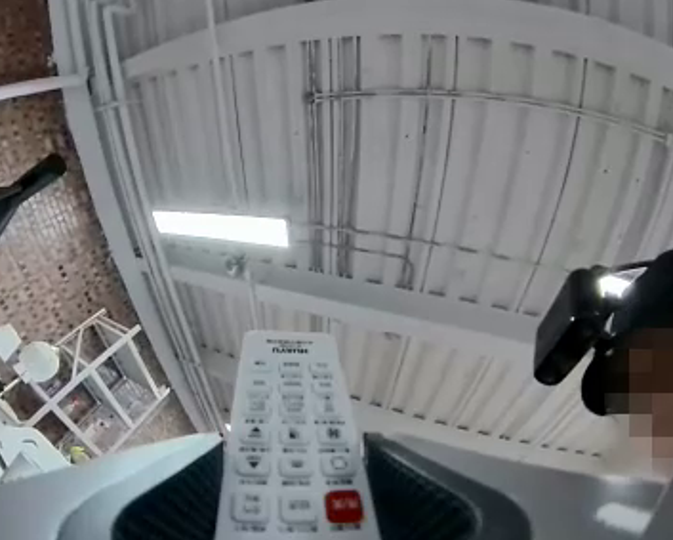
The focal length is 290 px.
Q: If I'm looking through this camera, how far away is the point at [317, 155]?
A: 2.03 meters
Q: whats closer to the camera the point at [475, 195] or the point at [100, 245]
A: the point at [475, 195]
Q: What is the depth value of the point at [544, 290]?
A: 2.00 meters
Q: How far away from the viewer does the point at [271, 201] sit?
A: 2.31 meters
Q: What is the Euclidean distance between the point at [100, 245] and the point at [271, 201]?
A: 1.74 meters
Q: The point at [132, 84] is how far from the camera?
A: 2.02 meters
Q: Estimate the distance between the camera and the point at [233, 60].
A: 1.82 meters
